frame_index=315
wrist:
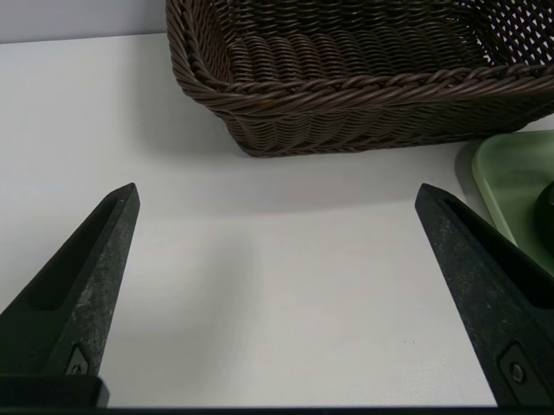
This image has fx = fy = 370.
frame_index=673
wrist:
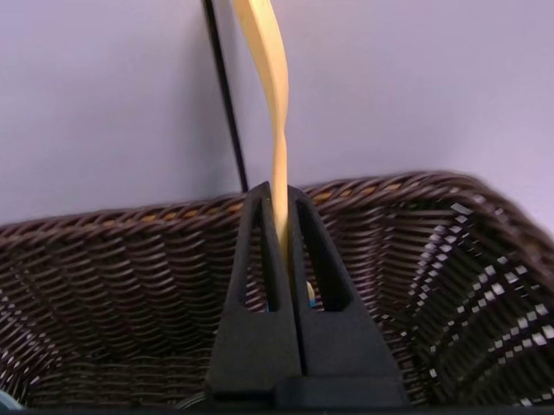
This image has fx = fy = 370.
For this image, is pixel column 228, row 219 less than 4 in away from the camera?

no

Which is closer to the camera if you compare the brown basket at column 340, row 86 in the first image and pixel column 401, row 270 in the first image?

The brown basket at column 340, row 86 in the first image is the nearer one.

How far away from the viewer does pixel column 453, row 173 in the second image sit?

7.0 in, roughly.

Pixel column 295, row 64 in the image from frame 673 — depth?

5.5 in.

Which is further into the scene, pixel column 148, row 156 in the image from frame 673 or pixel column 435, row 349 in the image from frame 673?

Pixel column 435, row 349 in the image from frame 673 is deeper.

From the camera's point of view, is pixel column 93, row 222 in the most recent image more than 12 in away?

no

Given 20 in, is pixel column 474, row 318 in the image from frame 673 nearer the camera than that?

yes

